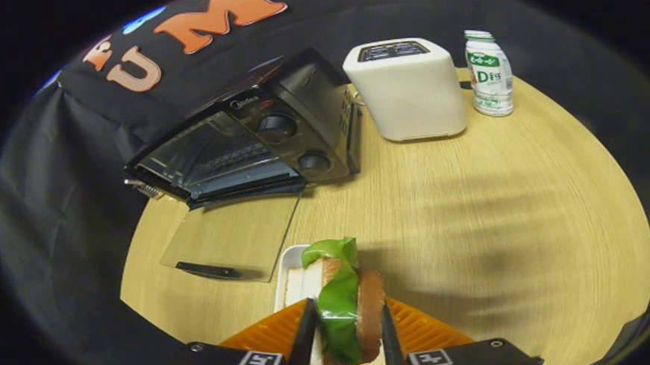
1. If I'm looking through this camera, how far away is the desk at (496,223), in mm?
195
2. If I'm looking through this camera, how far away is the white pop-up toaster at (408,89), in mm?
251
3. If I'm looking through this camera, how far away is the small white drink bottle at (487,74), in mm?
243
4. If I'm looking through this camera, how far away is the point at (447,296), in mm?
174
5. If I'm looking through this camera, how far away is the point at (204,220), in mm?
437
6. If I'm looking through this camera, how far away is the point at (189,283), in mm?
344
